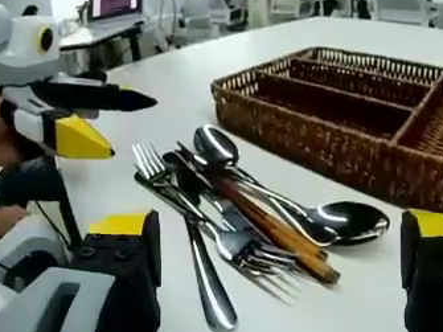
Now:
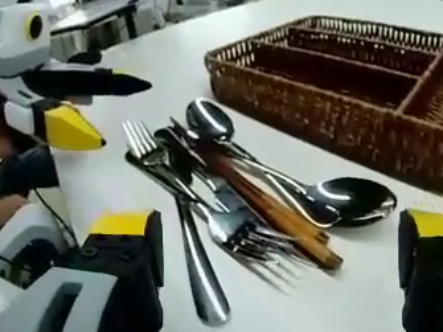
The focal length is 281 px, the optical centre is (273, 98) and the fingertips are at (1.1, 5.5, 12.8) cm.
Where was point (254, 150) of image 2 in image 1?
[258, 175]
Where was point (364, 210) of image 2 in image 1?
[360, 231]
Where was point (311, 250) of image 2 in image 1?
[311, 266]
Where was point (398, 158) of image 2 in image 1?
[392, 184]
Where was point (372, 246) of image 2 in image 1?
[367, 263]
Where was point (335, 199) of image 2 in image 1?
[333, 220]
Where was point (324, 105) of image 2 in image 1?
[324, 135]
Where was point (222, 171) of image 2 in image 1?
[229, 193]
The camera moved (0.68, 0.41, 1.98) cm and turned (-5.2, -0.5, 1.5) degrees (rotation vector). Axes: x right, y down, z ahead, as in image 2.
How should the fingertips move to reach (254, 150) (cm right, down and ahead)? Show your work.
Match in image 1: (258, 175)
Lens distortion: small
Without the rotation = (258, 175) rotated by (5.2, 0.5, -1.5) degrees = (262, 148)
Disparity in x = 262 - 254 = 8 px, too small to triangulate
Depth by eye ≈ 26.4 cm
Right of the camera = (x - centre x) * depth / focal length = (254 - 273) * 26.4 / 281 = -1.8 cm
Down from the camera = (y - centre y) * depth / focal length = (150 - 98) * 26.4 / 281 = 4.9 cm
From the fingertips = (right, down, depth) - fingertips = (-1.8, 4.9, 26.4) - (1.1, 5.5, 12.8) = (-2.9, -0.6, 13.6) cm
Would the fingertips close on that exact spot? no
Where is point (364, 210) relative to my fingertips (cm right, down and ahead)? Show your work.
Match in image 1: (360, 231)
Lens distortion: too large to triangulate
Depth by eye ≈ 16.2 cm
Right of the camera ≈ 5.8 cm
Down from the camera ≈ 7.2 cm
From the fingertips = (right, down, depth) - fingertips = (5.8, 7.2, 16.2) - (1.1, 5.5, 12.8) = (4.7, 1.7, 3.4) cm
Would the fingertips close on that exact spot? no
